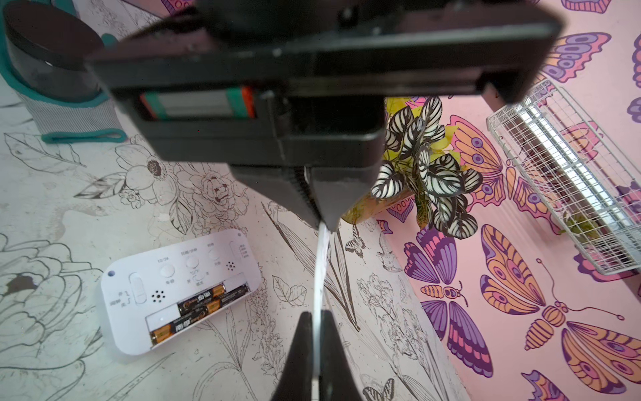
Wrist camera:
Relative to the camera, the spot at (66, 234) sits at a depth of 21 centimetres.
Of the spot at (564, 345) and the spot at (161, 290), the shallower in depth is the spot at (161, 290).
The z-distance from the camera to the spot at (561, 231) is 46 centimetres.
